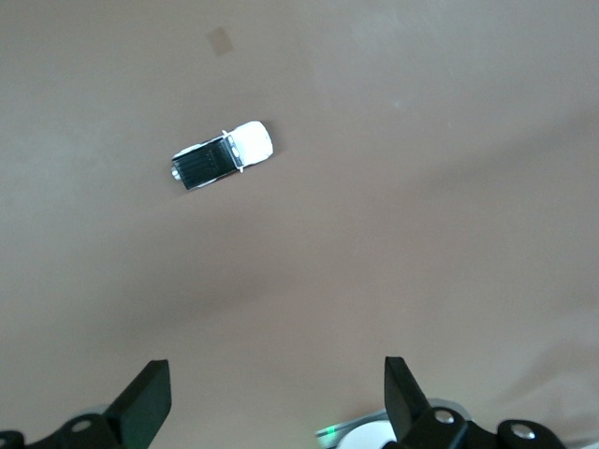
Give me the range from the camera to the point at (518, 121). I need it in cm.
50.9 cm from the camera.

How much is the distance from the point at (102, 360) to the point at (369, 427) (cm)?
I'd say 47.0 cm.

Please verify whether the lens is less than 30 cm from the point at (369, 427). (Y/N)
N

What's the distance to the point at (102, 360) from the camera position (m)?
The camera is 0.579 m from the point at (102, 360).

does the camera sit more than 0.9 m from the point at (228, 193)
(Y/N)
N

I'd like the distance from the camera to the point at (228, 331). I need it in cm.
I'd estimate 57.9 cm.

